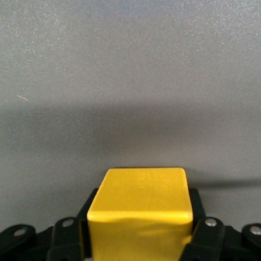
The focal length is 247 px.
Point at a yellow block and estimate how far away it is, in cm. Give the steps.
Position in the image: (141, 209)
Opposite edges: (87, 218), (193, 218)
Size in pixels = 193 - 87 = 106 px
Real size ~ 4.9 cm
Depth = focal length * real size / size in pixels = 247 * 4.9 / 106 = 11.4 cm
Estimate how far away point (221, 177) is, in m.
0.16
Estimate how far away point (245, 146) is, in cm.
15.3
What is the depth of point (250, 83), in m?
0.14
